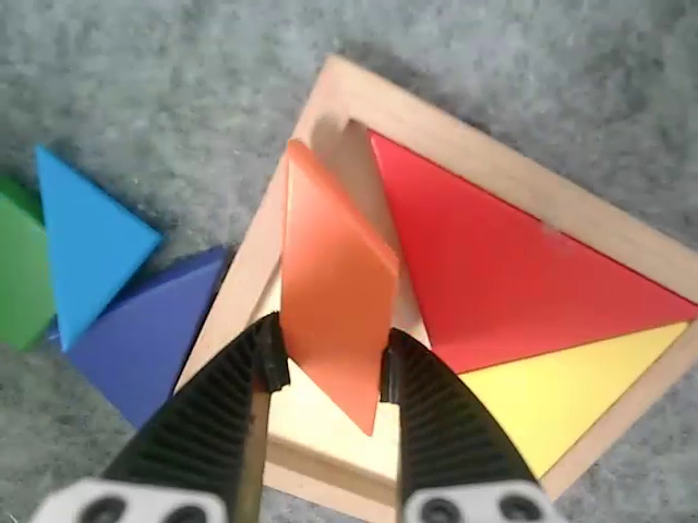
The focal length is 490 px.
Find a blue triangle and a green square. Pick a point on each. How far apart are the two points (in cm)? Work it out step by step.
Blue triangle: at (88, 241), depth ≈ 12.0 cm
Green square: at (22, 283), depth ≈ 12.9 cm
Difference in the image plane ≈ 2.5 cm
Depth difference = 12.9 - 12.0 = 0.9 cm
Straight-line distance = sqrt(difference in the image plane^2 + depth difference^2) = sqrt(2.5^2 + 0.9^2) = 2.7 cm
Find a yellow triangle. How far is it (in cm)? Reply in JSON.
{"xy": [567, 381], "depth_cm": 14.4}
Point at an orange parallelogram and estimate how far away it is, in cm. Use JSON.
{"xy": [333, 274], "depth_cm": 10.7}
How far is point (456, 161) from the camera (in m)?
0.116
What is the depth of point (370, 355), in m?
0.116
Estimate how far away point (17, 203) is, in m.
0.120
